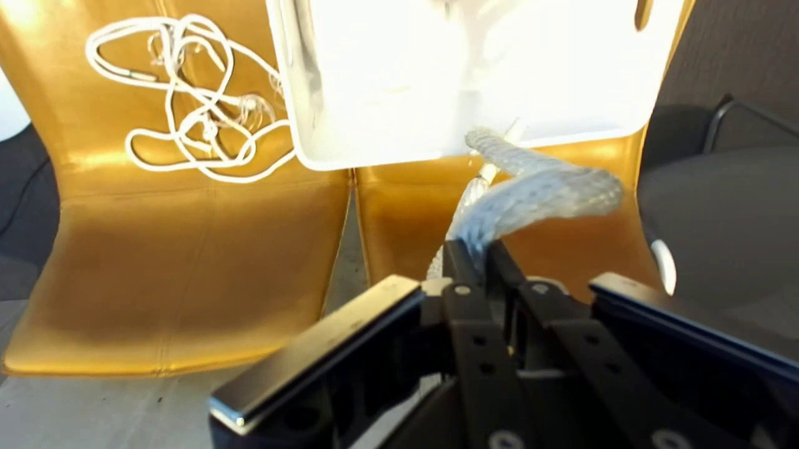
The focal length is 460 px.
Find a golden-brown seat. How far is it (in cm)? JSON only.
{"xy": [181, 285], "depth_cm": 57.0}
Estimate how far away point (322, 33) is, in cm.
56.3
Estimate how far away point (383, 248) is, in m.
0.61
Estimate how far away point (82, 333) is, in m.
0.52
